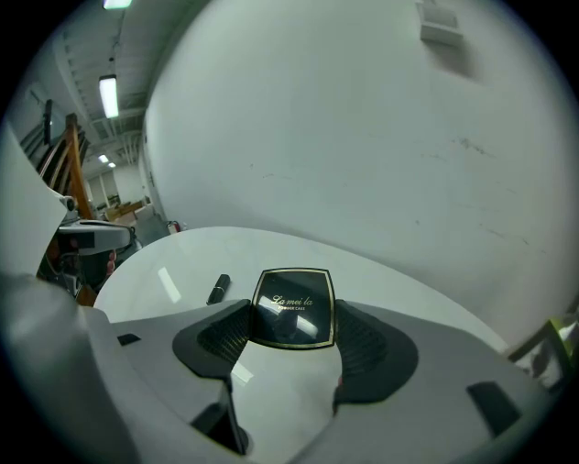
Weighing the point at 176,141 against the lipstick @ 218,288 for camera distance, the nearer is the lipstick @ 218,288.
The point at 179,173 and the black square powder compact @ 293,308 are 1.377 m apart.
The point at 287,284 appears at a camera distance of 0.103 m.
The range from the camera to the black square powder compact @ 293,308 is 0.094 m.
In this photo, of the point at 183,310 and the point at 372,318, the one closer to the camera is the point at 372,318.
The point at 355,143 and the point at 179,173 differ in depth, and the closer of them is the point at 355,143.
